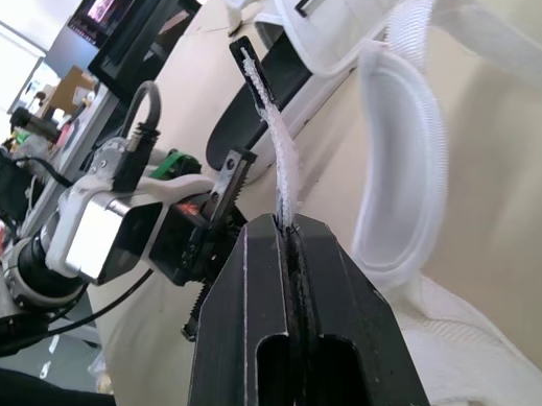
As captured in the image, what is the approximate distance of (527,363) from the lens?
0.15 meters

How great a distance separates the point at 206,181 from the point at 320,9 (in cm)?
13.9

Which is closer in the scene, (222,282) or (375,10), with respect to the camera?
(222,282)

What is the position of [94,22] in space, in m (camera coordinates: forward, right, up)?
(1.476, -0.663, 0.679)

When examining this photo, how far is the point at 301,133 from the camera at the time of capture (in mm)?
315

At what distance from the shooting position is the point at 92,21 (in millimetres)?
1480

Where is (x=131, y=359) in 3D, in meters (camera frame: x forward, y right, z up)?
(0.342, -0.119, -0.133)

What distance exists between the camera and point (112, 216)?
189mm

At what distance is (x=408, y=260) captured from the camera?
125mm

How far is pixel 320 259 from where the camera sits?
74 millimetres

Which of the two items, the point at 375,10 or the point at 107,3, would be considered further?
the point at 107,3

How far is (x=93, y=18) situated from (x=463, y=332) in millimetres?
1688

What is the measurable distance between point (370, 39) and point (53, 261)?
0.796 feet

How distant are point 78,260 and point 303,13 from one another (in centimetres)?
20.8

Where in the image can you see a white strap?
[286,166]

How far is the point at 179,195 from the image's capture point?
0.764 feet

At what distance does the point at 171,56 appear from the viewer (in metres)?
0.75
